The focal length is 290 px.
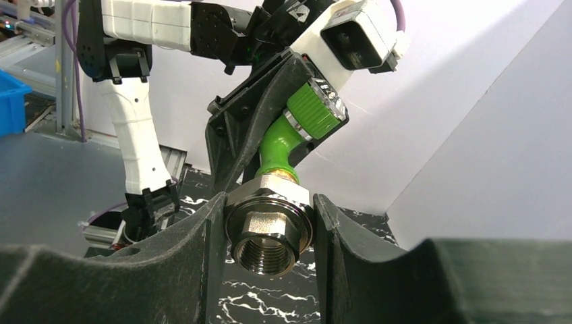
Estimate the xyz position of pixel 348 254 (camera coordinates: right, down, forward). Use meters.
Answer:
(0.015, 0.022, 0.072)

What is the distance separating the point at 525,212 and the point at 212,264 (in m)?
0.81

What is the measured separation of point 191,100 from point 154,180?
1.056ft

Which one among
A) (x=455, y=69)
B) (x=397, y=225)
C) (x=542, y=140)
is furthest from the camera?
(x=397, y=225)

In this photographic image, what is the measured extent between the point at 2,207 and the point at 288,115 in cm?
62.6

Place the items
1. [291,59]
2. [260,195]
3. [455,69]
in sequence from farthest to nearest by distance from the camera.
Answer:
[455,69] > [291,59] > [260,195]

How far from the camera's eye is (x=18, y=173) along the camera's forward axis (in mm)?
596

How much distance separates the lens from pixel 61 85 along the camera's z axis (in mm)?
673

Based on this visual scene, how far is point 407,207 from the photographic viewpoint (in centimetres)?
99.6

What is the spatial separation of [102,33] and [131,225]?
0.32 m

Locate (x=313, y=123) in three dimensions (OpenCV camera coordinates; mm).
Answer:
(18, -29, 201)

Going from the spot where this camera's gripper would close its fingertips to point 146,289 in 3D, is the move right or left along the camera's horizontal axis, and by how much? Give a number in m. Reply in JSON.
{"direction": "left", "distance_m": 0.020}

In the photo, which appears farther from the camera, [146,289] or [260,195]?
[260,195]

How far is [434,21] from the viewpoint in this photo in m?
0.70

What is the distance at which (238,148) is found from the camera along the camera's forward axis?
0.22 metres

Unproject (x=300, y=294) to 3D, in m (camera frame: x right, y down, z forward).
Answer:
(0.031, 0.289, 0.652)

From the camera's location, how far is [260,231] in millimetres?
111

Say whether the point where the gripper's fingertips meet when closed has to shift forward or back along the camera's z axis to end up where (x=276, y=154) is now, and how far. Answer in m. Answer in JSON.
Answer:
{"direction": "forward", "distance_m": 0.048}

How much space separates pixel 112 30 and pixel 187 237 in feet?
1.43

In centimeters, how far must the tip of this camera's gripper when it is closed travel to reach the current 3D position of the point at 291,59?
11.1

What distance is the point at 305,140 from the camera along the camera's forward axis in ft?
0.70

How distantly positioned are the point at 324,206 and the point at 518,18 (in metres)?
0.90

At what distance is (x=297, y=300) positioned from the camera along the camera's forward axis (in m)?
0.64

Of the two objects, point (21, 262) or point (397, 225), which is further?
point (397, 225)

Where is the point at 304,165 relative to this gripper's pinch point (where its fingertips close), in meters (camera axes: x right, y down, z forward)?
(0.065, -0.016, 0.780)

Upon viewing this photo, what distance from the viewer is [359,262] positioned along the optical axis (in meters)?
0.06

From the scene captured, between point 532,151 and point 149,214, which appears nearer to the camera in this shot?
point 149,214
